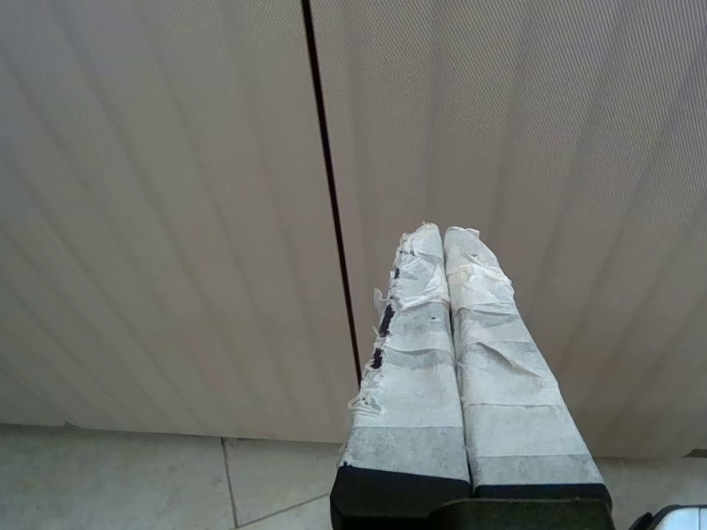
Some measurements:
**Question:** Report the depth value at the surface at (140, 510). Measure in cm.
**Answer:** 71.0 centimetres

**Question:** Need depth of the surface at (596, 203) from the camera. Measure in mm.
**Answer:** 326 millimetres

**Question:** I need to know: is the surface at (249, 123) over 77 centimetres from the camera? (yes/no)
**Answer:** no

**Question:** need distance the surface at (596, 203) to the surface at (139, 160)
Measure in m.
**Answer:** 0.300 metres

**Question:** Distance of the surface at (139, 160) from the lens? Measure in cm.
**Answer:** 35.0 centimetres

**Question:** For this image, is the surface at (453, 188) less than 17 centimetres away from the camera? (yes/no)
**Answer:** no

